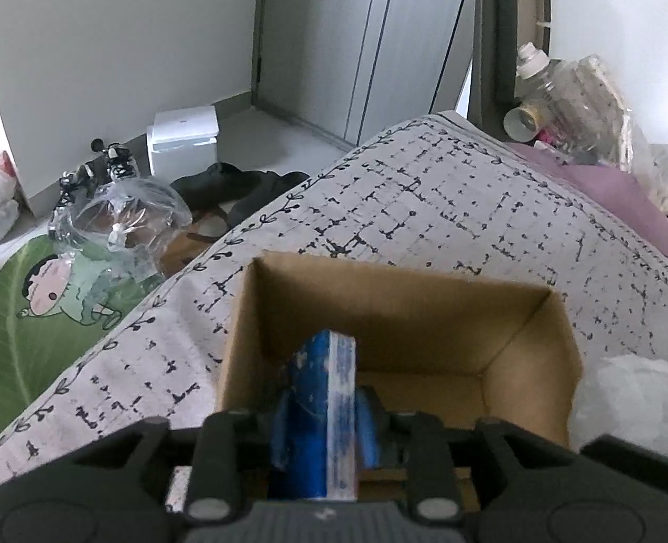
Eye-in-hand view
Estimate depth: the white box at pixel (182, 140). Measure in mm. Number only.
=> 986
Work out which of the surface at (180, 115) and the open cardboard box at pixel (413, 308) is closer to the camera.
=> open cardboard box at pixel (413, 308)
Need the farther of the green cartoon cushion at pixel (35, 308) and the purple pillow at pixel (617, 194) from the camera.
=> green cartoon cushion
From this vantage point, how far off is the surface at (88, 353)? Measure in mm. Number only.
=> 226
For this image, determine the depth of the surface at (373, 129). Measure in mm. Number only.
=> 1208
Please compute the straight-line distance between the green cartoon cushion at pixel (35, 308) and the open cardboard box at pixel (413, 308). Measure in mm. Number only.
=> 904
